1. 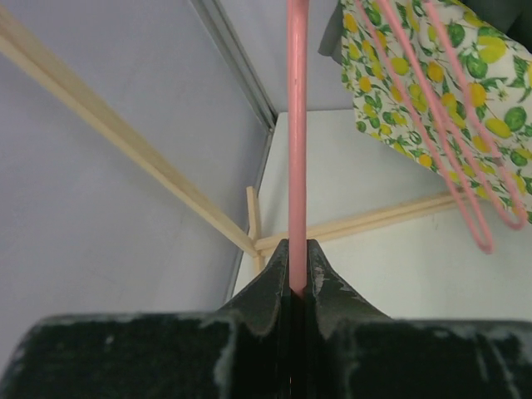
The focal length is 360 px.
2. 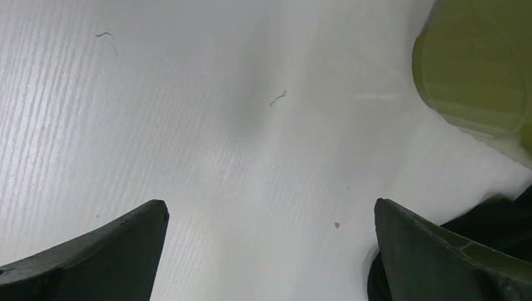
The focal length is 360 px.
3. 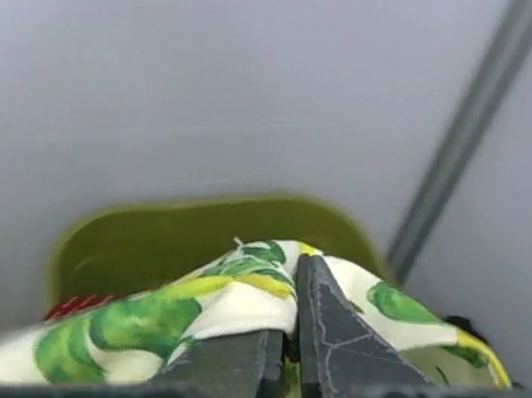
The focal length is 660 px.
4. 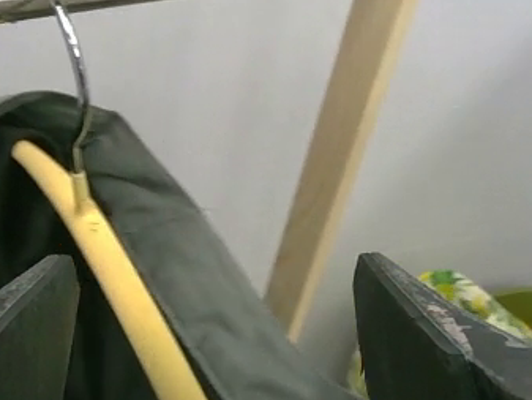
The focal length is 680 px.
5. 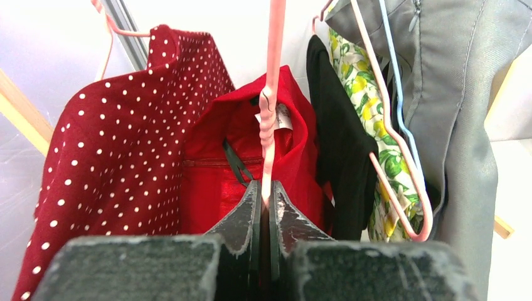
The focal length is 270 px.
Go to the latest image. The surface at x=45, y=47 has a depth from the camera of 35.9 cm.
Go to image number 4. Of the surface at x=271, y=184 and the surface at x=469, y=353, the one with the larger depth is the surface at x=271, y=184.
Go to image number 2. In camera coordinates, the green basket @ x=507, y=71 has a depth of 20.8 cm.
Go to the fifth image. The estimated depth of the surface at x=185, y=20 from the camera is 51.1 cm.
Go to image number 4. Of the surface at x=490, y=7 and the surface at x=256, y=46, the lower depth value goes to the surface at x=256, y=46.
